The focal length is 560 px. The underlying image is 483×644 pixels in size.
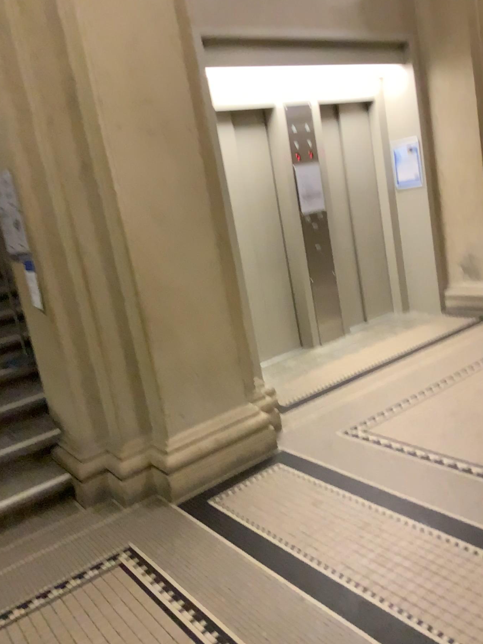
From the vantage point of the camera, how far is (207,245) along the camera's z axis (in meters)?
3.09

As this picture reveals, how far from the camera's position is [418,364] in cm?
423

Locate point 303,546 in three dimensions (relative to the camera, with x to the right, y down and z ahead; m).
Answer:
(0.26, 0.93, 2.36)

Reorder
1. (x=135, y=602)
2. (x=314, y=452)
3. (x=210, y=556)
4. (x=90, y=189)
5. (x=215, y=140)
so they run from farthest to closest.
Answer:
(x=215, y=140)
(x=314, y=452)
(x=90, y=189)
(x=210, y=556)
(x=135, y=602)

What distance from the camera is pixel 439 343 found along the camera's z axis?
15.2ft

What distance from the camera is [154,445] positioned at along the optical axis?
2993 mm

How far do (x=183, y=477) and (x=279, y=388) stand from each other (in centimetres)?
141

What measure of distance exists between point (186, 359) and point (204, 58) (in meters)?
2.36

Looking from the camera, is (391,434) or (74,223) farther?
(391,434)

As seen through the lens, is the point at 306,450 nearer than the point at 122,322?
No

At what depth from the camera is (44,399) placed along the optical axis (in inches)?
138

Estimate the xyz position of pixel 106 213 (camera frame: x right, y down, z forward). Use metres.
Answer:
(-0.69, -0.55, 2.83)

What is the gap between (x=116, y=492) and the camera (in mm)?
3023

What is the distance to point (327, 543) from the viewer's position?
2353mm

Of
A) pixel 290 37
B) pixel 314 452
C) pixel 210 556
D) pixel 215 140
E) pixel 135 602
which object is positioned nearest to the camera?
pixel 135 602

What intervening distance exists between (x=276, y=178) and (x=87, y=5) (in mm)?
2570

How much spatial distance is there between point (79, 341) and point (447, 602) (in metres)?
2.08

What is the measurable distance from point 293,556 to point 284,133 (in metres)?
3.70

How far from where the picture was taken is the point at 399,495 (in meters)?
2.61

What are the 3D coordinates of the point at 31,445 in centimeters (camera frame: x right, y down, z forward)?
(-124, 72, 332)

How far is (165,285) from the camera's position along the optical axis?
2939mm

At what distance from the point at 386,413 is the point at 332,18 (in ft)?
11.0
